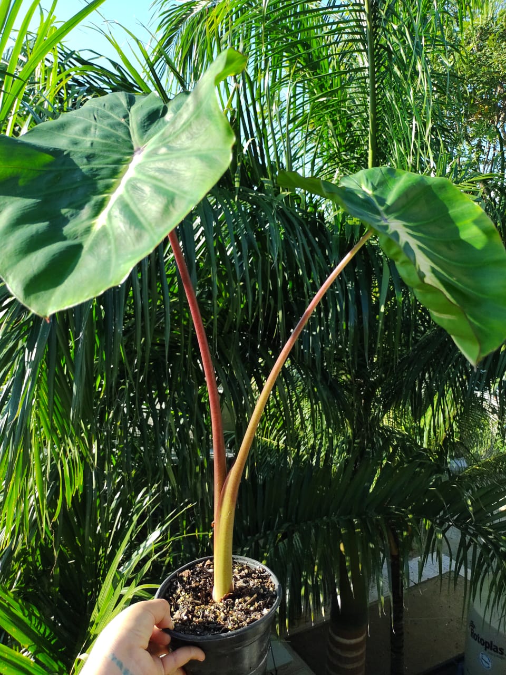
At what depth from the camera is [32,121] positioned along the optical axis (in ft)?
3.58

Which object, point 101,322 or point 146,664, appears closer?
point 146,664

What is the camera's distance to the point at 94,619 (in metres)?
0.96

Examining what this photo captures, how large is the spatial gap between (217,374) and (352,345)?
412 mm

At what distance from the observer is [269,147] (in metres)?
1.61

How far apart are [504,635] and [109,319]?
216 centimetres

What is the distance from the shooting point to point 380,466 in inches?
59.0

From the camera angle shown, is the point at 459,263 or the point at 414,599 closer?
the point at 459,263

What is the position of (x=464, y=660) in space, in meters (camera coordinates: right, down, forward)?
(1.06, 1.61, 2.42)

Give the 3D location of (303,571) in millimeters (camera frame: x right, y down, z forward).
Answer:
(132, 612, 1270)

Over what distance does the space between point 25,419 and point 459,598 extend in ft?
9.97

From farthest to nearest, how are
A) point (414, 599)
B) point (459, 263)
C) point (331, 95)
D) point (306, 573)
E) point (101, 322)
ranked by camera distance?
point (414, 599) > point (331, 95) > point (306, 573) > point (101, 322) > point (459, 263)

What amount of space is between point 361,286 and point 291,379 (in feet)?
1.12

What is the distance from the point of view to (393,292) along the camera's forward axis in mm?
1517

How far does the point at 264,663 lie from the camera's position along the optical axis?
2.72 ft

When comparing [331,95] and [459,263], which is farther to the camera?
[331,95]

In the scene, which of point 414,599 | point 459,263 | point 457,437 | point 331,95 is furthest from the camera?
point 414,599

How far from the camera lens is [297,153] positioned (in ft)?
5.78

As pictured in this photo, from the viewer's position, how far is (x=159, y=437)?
1.23 m

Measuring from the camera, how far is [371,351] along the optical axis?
1.65m

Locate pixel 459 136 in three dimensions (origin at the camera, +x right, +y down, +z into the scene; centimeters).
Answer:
(74, -72, 175)

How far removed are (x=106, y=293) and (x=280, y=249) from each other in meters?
0.43

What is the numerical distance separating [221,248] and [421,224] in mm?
629
